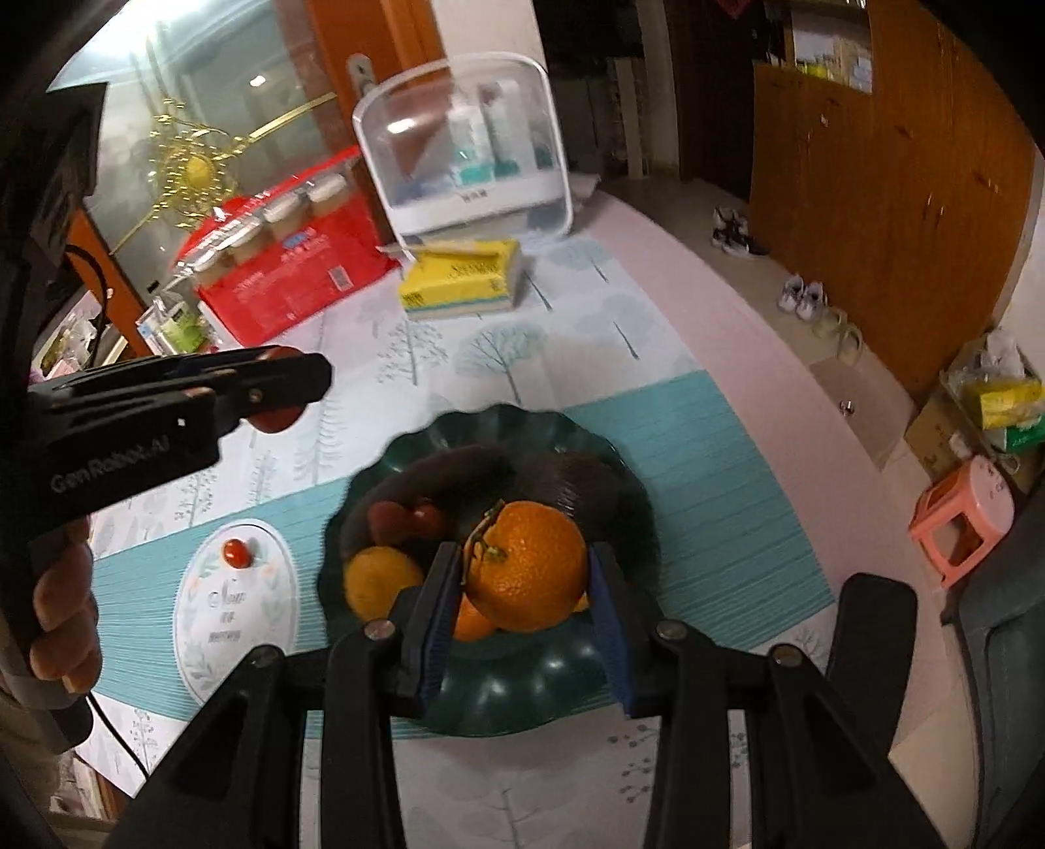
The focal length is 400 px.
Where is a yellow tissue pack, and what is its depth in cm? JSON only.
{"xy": [466, 278], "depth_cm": 40.2}
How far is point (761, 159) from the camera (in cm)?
127.9
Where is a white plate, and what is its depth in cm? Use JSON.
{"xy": [230, 611], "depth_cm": 27.5}
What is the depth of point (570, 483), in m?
0.230
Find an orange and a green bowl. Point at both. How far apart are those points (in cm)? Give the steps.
Orange: at (528, 570), depth ≈ 10.5 cm
Green bowl: at (502, 682), depth ≈ 20.9 cm
Gap across the image ≈ 10.7 cm
Depth gap = 20.9 − 10.5 = 10.4 cm
Total distance = √(gap across the image² + depth gap²) = √(10.7² + 10.4²) = 14.9 cm
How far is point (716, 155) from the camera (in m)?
2.061
